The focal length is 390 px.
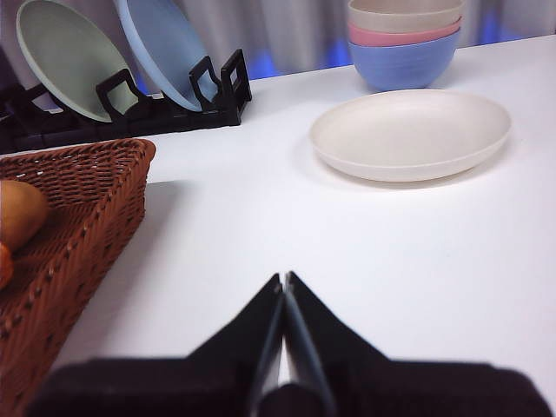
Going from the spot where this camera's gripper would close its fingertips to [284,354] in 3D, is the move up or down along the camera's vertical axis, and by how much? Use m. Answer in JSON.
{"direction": "down", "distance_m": 0.059}

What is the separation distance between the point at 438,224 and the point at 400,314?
0.098m

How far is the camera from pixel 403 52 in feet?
1.603

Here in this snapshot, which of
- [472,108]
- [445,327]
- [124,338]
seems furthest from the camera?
[472,108]

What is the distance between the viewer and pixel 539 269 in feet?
0.842

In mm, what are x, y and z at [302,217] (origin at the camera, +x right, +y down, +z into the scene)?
(16, 9, 350)

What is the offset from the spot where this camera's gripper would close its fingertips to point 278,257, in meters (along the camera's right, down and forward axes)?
(-0.005, 0.014, 0.176)

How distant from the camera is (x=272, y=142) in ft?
1.643

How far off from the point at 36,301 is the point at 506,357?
10.16 inches

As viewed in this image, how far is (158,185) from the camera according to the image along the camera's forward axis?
0.448 metres

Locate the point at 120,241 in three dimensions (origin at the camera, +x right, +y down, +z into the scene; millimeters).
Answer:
(-142, 29, 339)

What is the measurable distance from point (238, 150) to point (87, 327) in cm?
28.0

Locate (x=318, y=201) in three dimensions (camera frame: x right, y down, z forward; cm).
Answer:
(3.2, -0.6, 36.9)

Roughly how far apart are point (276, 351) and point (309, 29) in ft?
2.339

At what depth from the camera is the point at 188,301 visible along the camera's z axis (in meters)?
0.285

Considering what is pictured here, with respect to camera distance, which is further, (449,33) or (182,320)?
(449,33)

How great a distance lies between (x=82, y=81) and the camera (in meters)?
0.600

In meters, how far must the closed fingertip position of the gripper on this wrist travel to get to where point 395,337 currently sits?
0.129

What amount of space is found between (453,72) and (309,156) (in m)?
0.316

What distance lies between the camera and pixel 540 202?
12.31 inches

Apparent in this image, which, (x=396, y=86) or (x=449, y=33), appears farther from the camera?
(x=396, y=86)

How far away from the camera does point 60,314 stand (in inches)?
10.13

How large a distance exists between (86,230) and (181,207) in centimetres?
13.5

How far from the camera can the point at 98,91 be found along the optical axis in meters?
0.564

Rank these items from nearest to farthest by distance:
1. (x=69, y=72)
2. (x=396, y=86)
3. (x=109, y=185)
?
(x=109, y=185)
(x=396, y=86)
(x=69, y=72)

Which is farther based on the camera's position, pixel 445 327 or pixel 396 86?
pixel 396 86

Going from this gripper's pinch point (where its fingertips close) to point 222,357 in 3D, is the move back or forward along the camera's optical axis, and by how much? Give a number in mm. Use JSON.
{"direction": "back", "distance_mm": 56}
